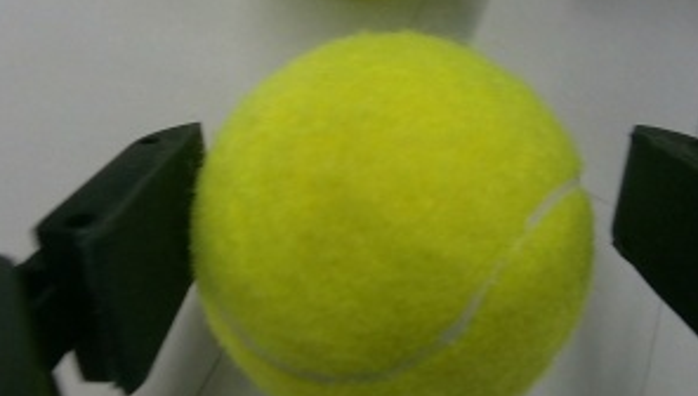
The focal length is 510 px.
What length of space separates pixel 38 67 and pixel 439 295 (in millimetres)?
122

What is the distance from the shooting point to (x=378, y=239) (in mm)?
60

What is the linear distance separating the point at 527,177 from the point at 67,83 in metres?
0.117

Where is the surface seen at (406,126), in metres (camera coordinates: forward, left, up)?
(0.064, -0.007, 0.009)

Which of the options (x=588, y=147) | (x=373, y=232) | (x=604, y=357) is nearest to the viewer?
(x=373, y=232)

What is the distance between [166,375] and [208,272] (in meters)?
0.053

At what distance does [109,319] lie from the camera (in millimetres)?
69

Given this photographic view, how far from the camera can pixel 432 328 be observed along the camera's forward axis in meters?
0.061

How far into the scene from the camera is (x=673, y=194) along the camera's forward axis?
0.255 ft

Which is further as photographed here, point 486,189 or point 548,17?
point 548,17

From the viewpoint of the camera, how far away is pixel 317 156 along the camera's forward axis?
0.064 metres

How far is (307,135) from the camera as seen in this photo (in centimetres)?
6.6

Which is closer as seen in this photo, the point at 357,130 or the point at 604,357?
the point at 357,130

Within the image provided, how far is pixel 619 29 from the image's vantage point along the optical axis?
0.535ft

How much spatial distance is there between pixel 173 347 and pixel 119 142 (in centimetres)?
5.1

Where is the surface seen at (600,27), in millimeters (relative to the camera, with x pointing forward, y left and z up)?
(162, -83, 56)

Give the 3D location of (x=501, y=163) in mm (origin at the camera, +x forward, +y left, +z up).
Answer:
(64, -19, 4)

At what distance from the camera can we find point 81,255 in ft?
0.218

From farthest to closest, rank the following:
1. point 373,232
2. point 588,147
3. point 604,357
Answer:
point 588,147
point 604,357
point 373,232

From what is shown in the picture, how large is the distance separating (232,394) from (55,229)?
0.187ft

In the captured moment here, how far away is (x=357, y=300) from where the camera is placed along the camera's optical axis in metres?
0.061

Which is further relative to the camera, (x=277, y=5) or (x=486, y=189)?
(x=277, y=5)
